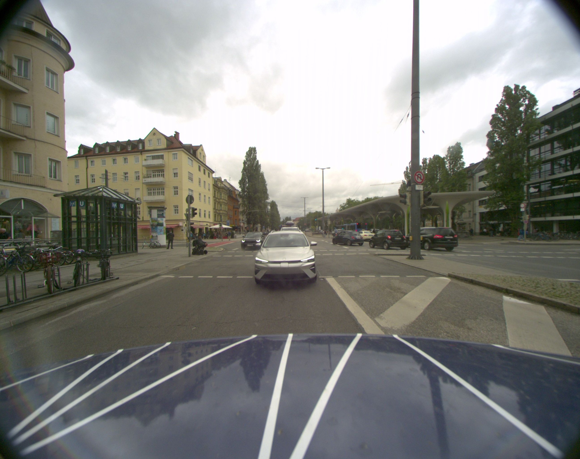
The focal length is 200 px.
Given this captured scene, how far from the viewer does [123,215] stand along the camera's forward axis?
1247 cm

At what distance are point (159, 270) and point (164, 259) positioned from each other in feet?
12.1

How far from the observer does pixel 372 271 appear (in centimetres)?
791

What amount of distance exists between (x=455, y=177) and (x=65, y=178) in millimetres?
76852

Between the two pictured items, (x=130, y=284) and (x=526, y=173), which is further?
(x=526, y=173)

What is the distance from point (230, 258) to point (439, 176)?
7274 cm

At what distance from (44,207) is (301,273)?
23472mm

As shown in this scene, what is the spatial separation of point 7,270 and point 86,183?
49440mm

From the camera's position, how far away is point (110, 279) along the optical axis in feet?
24.0

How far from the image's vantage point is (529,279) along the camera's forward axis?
6.25 m

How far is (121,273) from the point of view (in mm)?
8486

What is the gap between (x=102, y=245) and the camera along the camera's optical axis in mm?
10894

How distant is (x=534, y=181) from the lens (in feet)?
125

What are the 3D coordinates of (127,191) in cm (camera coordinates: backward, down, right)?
(-4161, -812, -3348)

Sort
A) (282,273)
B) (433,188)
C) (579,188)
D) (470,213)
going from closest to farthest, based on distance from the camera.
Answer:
1. (282,273)
2. (579,188)
3. (470,213)
4. (433,188)

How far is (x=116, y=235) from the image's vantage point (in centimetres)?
1314

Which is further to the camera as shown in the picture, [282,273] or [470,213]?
[470,213]

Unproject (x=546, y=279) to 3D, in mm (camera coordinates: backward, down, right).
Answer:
(-6298, 1469, 7885)

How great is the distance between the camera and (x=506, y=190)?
3789 cm

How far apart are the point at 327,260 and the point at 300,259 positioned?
18.8ft

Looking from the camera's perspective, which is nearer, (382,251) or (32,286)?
(32,286)

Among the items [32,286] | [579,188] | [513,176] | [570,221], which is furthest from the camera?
[513,176]

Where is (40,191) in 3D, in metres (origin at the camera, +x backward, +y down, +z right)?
(-16.20, -3.22, -19.92)
